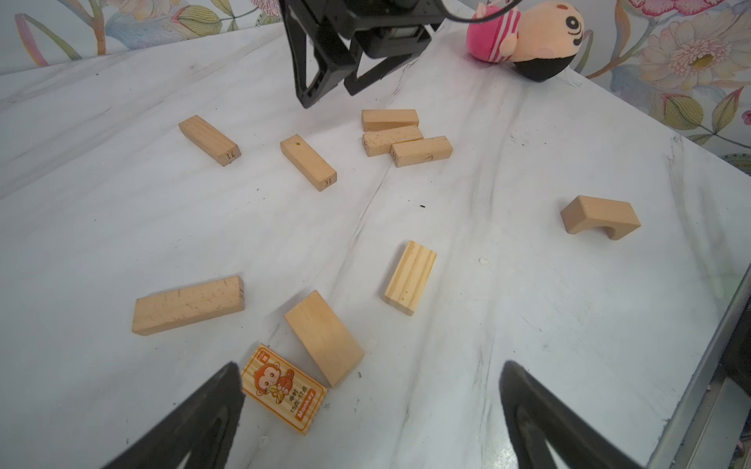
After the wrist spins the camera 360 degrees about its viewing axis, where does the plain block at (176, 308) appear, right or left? left
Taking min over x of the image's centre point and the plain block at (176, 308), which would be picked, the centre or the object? the object
